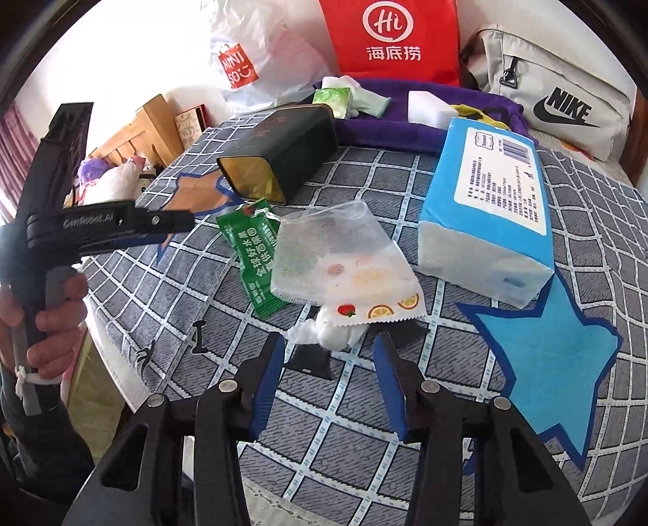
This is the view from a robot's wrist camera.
In camera coordinates, the surface at <317, 348> has a depth of 15.9 cm.
Along the camera's viewing axis, the surface at <363, 288> is 15.7 cm out.
From the viewpoint of this photo, the surface at <350, 135> is 26.5 cm away.
Comparing the surface at <290, 68> and the surface at <418, 257>, the smaller distance from the camera belongs to the surface at <418, 257>.
Between the surface at <363, 288> and the surface at <290, 68>, the distance is 44.0 cm.
Of the surface at <358, 262> and the surface at <321, 479>, the shallower in depth is the surface at <321, 479>.
Straight-line distance, the surface at <321, 479> to the surface at <350, 135>: 32.9 cm.
